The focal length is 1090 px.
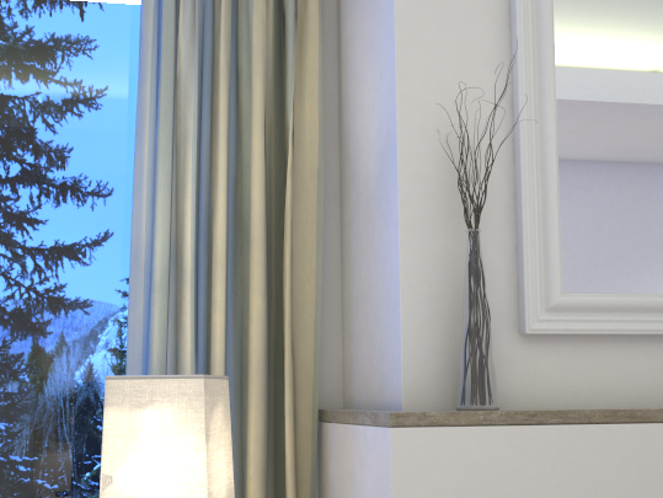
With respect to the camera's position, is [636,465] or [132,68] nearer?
[636,465]

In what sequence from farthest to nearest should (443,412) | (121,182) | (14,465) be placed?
(121,182) > (14,465) > (443,412)

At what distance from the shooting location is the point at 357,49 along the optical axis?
2428mm

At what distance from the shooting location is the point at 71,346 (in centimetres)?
238

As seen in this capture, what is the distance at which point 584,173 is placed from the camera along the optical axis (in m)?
2.26

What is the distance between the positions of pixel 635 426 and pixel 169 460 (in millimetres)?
897

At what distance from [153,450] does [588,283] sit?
94 cm

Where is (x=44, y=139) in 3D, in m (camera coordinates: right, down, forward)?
(-0.64, -0.25, 2.43)

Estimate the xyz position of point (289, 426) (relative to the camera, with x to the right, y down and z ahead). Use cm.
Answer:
(-9, 38, 232)

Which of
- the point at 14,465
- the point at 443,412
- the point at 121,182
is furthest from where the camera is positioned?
the point at 121,182

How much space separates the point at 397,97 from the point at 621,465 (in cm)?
83

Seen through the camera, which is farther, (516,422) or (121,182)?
(121,182)

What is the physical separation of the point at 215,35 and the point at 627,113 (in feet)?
2.92

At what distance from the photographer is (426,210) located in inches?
85.2

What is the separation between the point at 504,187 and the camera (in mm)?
2218

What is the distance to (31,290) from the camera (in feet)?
7.79

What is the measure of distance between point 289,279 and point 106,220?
0.45m

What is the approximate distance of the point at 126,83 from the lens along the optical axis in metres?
2.50

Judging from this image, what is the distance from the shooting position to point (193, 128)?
7.72ft

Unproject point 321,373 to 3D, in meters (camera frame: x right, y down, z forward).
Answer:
(-0.02, 0.28, 2.46)

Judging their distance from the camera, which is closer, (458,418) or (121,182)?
(458,418)

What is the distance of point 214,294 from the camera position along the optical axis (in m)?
2.31

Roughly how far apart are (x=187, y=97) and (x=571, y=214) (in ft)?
2.78
